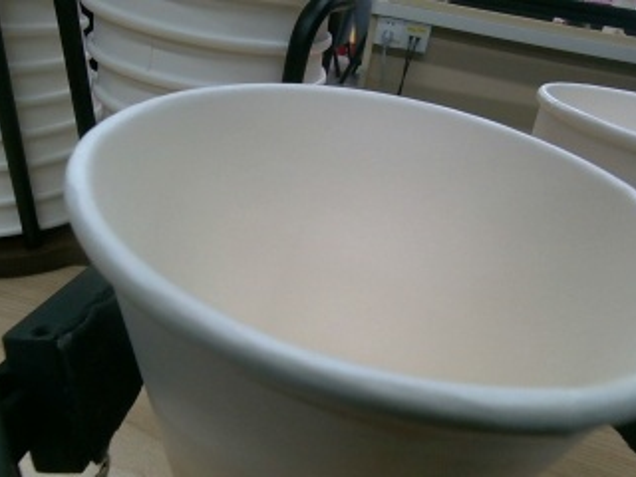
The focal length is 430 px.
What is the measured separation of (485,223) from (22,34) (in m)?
0.172

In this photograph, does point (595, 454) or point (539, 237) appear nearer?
point (539, 237)

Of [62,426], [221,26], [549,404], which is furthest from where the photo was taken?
[221,26]

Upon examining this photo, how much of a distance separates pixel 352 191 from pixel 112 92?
0.319 feet

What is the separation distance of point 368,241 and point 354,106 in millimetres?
29

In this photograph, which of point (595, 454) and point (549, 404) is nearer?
point (549, 404)

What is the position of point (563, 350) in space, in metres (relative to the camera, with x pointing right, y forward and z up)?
(0.036, 0.064, -0.017)

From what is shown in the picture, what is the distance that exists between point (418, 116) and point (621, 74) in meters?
1.618

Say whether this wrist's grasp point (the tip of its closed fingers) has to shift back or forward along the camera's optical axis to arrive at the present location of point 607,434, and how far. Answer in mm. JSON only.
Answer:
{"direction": "forward", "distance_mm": 53}

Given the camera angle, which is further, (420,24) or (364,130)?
(420,24)

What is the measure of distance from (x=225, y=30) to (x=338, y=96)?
5.6 cm

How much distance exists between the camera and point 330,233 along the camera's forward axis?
0.097 meters

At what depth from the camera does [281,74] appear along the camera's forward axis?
0.448 feet

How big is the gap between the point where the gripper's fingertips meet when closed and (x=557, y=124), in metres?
0.078

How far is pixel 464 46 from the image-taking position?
1.375 m

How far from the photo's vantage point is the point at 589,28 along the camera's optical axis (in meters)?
1.257

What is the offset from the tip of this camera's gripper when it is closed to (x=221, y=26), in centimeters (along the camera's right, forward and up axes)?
(-3.5, 1.0, 6.7)

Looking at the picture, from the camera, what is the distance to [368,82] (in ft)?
4.866

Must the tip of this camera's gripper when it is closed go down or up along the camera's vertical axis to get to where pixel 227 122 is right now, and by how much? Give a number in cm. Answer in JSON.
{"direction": "up", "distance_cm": 2.8}

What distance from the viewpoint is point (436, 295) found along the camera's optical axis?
92 mm

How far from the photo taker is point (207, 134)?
0.253 feet

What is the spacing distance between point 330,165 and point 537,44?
150.8cm

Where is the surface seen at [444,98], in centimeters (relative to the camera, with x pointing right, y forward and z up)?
(42.8, 146.8, 47.7)

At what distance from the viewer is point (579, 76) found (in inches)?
53.51

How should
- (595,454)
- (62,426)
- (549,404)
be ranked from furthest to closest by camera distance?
(595,454) > (62,426) > (549,404)

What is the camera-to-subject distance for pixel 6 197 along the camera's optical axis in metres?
0.178

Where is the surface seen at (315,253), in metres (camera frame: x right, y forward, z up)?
(-0.001, 0.099, -0.003)
